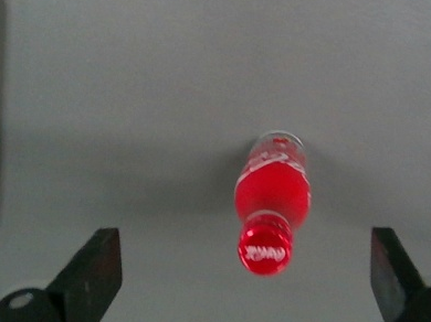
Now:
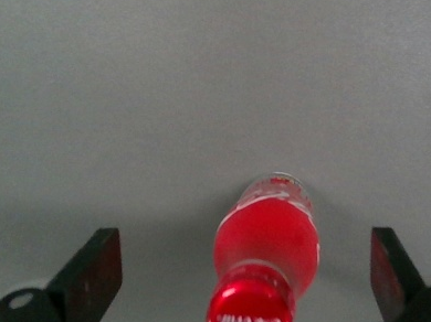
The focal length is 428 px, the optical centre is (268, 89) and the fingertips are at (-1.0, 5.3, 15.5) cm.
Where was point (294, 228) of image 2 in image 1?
[292, 185]
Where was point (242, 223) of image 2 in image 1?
[255, 182]
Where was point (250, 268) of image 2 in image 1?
[264, 217]
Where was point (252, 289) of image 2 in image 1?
[265, 231]
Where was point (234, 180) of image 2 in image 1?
[244, 137]
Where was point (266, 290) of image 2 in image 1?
[275, 231]
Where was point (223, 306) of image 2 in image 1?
[248, 240]
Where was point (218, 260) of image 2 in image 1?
[239, 208]
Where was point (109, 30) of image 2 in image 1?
[132, 15]
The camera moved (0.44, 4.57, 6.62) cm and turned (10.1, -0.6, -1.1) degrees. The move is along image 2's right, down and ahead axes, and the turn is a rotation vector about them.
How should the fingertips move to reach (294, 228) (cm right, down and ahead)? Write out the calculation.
Same point in image 1: (292, 185)
Lens distortion: small
With the camera's turn undone = (292, 185) rotated by (-10.1, 0.6, 1.1) degrees = (295, 269)
Parallax in y = 269 − 228 = 41 px
Pixels from centre = 269 − 89 = 180 px
Depth = (focal length × move down − pixels from centre × move ahead) / parallax = (428 × 4.57 − 180 × 6.62) / 41 = (1955.96 − 1191.6) / 41 = 764.36 / 41 = 18.6 cm
Right of the camera = (x − centre x) × depth / focal length = (294 − 268) × 18.6 / 428 = 1.1 cm
Down from the camera = (y − centre y) × depth / focal length = (228 − 89) × 18.6 / 428 = 6.0 cm
Offset = (right, down, depth) − fingertips = (1.1, 6.0, 18.6) − (-1.0, 5.3, 15.5) = (2.1, 0.7, 3.1) cm
Would closing now pinch that exact spot? no
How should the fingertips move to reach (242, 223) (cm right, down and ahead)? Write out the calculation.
Same point in image 1: (255, 182)
Lens distortion: small
With the camera's turn undone = (255, 182) rotated by (-10.1, 0.6, 1.1) degrees = (256, 265)
Parallax in y = 265 − 223 = 42 px
Pixels from centre = 265 − 89 = 176 px
Depth = (focal length × move down − pixels from centre × move ahead) / parallax = (428 × 4.57 − 176 × 6.62) / 42 = (1955.96 − 1165.12) / 42 = 790.84 / 42 = 18.8 cm
Right of the camera = (x − centre x) × depth / focal length = (242 − 268) × 18.8 / 428 = -1.1 cm
Down from the camera = (y − centre y) × depth / focal length = (223 − 89) × 18.8 / 428 = 5.9 cm
Offset = (right, down, depth) − fingertips = (-1.1, 5.9, 18.8) − (-1.0, 5.3, 15.5) = (-0.1, 0.6, 3.3) cm
Would closing now pinch that exact spot? no
